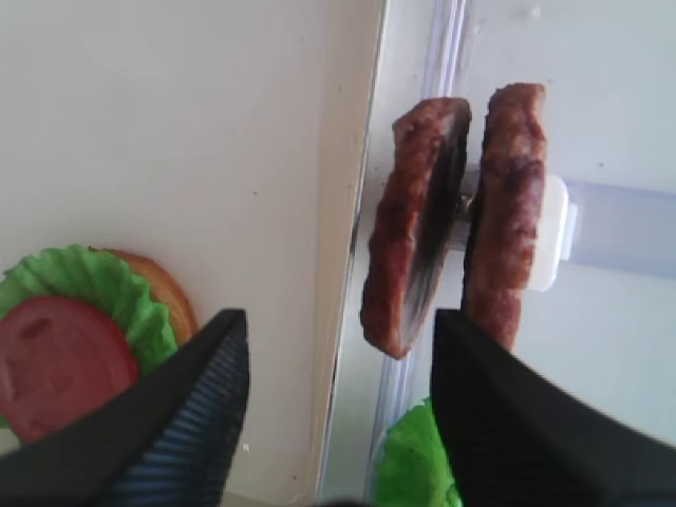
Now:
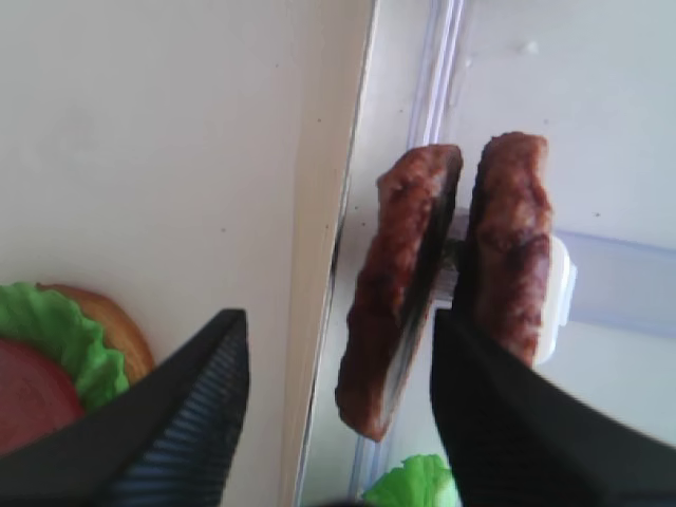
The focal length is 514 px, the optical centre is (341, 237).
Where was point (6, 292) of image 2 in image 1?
[62, 253]
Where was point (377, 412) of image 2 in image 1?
[397, 325]
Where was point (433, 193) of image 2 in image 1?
[442, 132]
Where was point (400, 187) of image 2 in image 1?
[412, 128]
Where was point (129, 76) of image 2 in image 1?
[166, 55]
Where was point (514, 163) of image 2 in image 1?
[514, 105]
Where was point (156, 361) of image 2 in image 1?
[196, 316]
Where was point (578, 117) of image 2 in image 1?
[580, 75]
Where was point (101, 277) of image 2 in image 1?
[145, 240]
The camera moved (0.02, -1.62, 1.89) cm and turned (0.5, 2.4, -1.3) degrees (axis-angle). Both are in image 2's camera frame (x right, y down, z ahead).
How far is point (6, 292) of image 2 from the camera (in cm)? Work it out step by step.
Match in image 1: (62, 253)
Lens distortion: small
Without the rotation = (62, 253) rotated by (-0.5, -2.4, 1.3) degrees = (33, 251)
Shift in y = 251 - 292 = -41 px
Pixels from centre = 251 - 237 = 14 px
Depth = (focal length * move down - pixels from centre * move ahead) / shift = (514 * (-1.62) - 14 * 1.89) / (-41) = (-832.68 - 26.46) / (-41) = -859.14 / (-41) = 21.0 cm
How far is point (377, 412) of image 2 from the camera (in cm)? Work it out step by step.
Match in image 1: (397, 325)
Lens distortion: small
Without the rotation = (397, 325) rotated by (-0.5, -2.4, 1.3) degrees = (373, 330)
Shift in y = 330 - 412 = -82 px
Pixels from centre = 330 - 237 = 93 px
Depth = (focal length * move down - pixels from centre * move ahead) / shift = (514 * (-1.62) - 93 * 1.89) / (-82) = (-832.68 - 175.77) / (-82) = -1008.45 / (-82) = 12.3 cm
